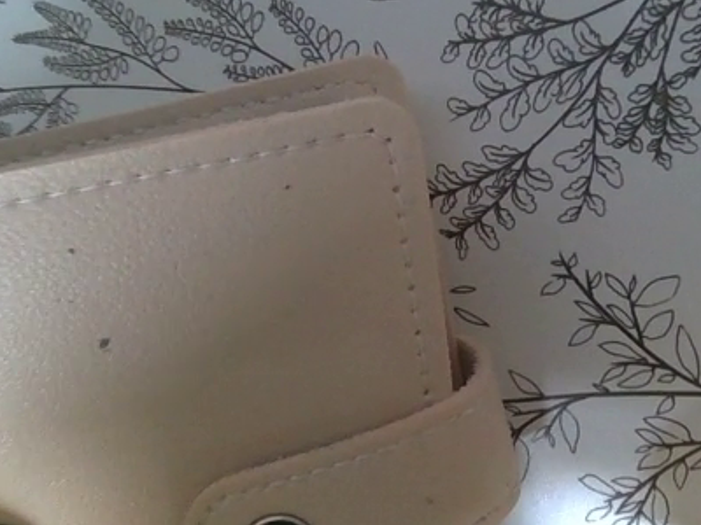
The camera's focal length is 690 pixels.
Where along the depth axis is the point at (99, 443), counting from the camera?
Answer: About 8.7 cm.
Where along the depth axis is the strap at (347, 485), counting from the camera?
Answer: About 8.5 cm.
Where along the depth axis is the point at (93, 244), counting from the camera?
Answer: About 8.1 cm.
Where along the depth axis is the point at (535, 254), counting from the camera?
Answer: About 9.9 cm.
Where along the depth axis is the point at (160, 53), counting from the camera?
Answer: About 11.9 cm.
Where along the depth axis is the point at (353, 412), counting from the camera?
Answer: About 8.6 cm.
